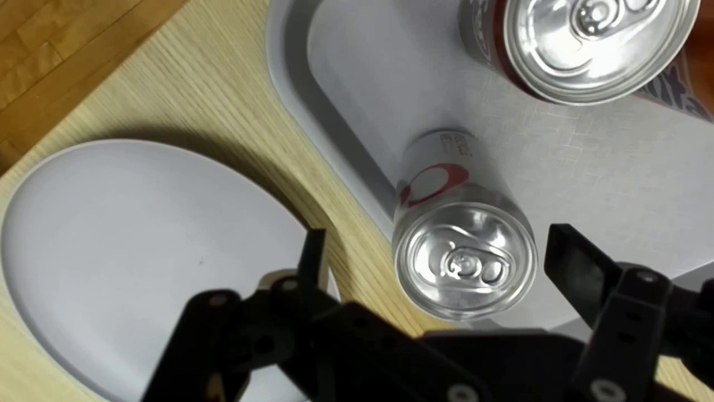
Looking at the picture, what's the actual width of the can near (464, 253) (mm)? Edge to edge, the can near (464, 253) spans 50 mm.
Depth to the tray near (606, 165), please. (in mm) The photo places the tray near (606, 165) at a depth of 241 mm.
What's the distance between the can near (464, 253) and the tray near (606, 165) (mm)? The distance from the can near (464, 253) to the tray near (606, 165) is 141 mm.
